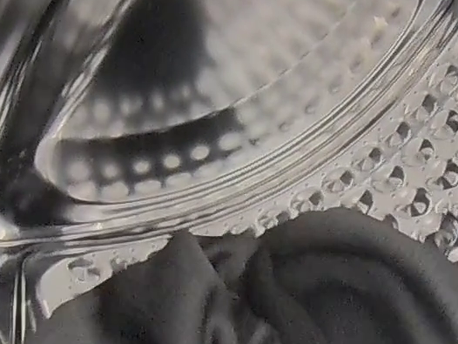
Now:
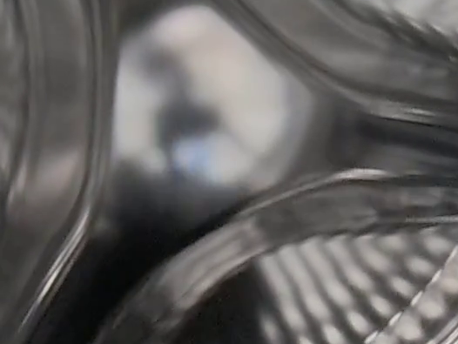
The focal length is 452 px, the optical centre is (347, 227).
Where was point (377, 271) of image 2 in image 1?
out of view
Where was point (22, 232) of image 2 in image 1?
out of view
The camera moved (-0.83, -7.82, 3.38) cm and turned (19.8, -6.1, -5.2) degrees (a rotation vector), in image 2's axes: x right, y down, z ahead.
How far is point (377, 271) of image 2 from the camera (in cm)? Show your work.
Same point in image 1: out of view, so can't triangulate
Depth by eye: about 26.0 cm
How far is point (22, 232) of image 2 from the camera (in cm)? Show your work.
Same point in image 1: out of view, so can't triangulate
Depth by eye: about 16.1 cm
